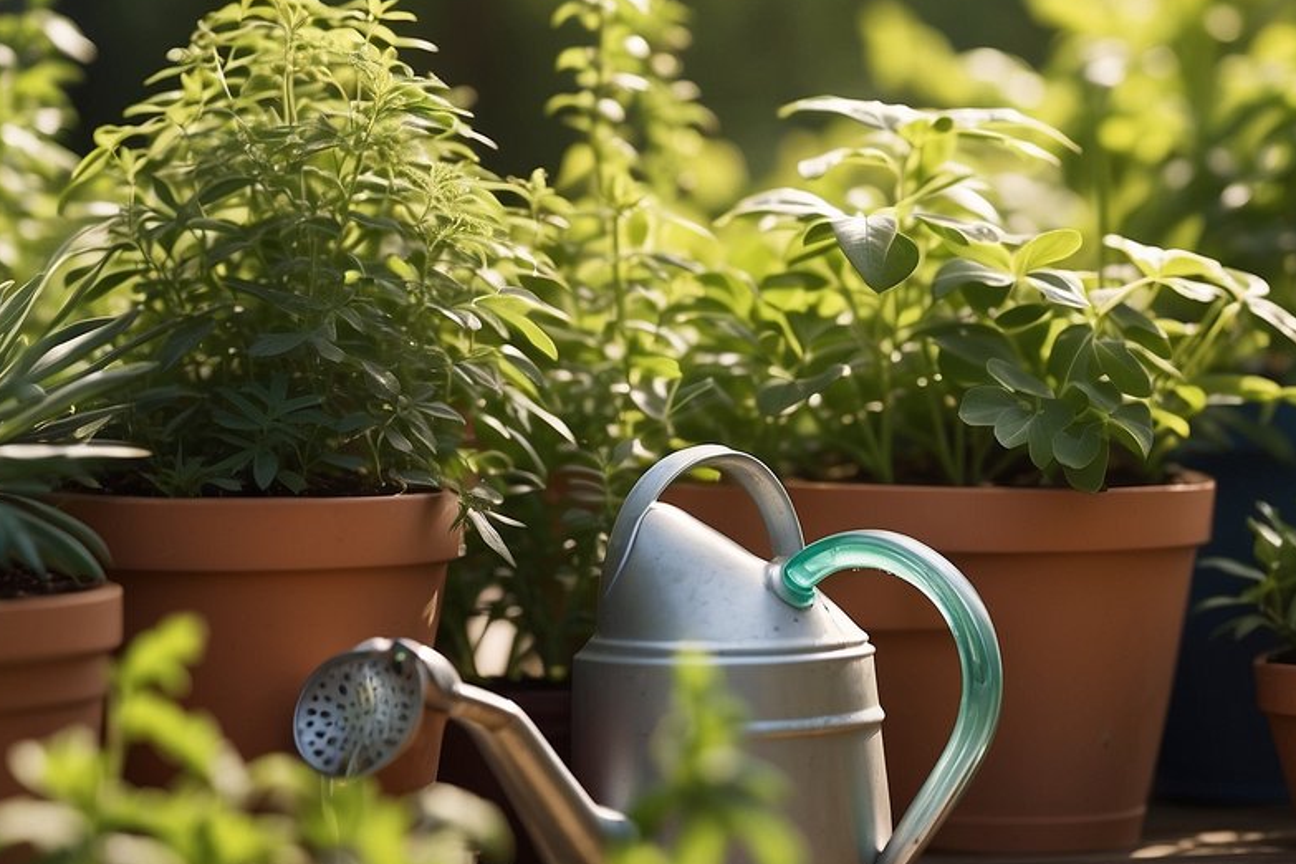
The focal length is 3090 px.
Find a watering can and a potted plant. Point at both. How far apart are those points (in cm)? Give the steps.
Watering can: pixel (757, 669), depth ~ 127.8 cm
Potted plant: pixel (591, 320), depth ~ 151.8 cm
Gap across the image ~ 16.9 cm
Depth gap = 151.8 - 127.8 = 24.0 cm
Straight-line distance = sqrt(gap across the image**2 + depth gap**2) = sqrt(16.9**2 + 24.0**2) = 29.4 cm
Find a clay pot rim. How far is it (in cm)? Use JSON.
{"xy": [1008, 512], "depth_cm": 144.2}
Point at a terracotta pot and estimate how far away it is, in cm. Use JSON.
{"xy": [1048, 638], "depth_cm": 145.5}
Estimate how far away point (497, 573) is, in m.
1.476
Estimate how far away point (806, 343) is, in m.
1.480
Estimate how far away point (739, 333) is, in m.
1.475
